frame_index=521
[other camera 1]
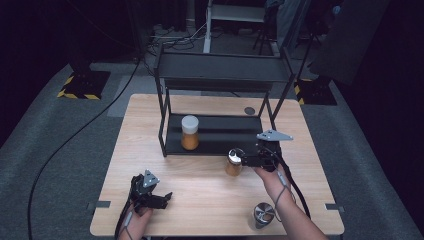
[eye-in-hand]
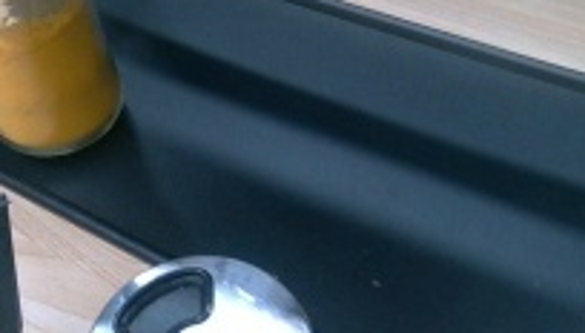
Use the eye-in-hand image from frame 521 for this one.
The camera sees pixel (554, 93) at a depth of 366 mm.
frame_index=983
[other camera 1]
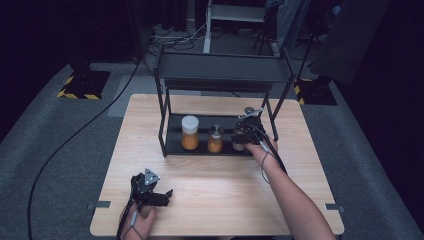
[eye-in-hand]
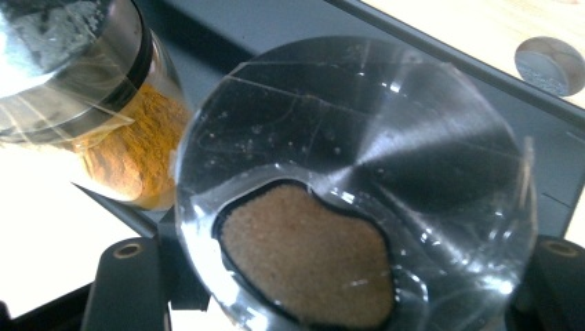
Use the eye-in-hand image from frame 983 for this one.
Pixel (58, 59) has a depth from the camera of 84 mm.
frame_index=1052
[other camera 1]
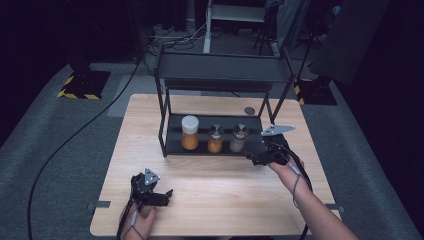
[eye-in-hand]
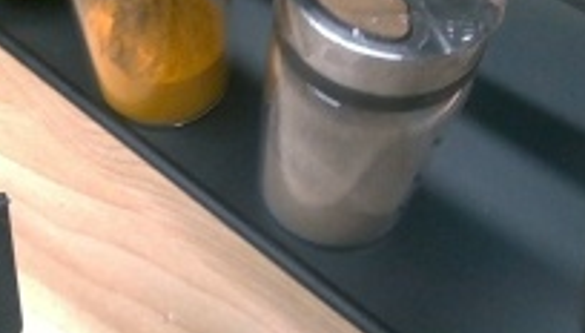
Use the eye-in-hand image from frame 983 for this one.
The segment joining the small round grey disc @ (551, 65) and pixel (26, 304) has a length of 399 mm.
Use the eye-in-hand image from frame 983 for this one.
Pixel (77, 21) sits 87 mm from the camera.
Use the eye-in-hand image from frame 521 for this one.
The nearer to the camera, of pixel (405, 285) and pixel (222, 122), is pixel (405, 285).
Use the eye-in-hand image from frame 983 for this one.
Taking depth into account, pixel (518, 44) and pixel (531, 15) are 35 mm apart.
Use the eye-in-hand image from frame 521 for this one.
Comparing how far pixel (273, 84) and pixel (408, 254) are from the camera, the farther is pixel (273, 84).
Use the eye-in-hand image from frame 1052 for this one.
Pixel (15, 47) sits 284 mm from the camera.
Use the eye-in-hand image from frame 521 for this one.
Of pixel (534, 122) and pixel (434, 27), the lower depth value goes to pixel (534, 122).
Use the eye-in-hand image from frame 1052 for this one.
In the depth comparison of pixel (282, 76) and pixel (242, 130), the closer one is pixel (282, 76).
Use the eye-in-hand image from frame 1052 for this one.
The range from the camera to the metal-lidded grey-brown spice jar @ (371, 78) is 171 mm.
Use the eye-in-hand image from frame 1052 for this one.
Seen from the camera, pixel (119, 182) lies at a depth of 267 mm.
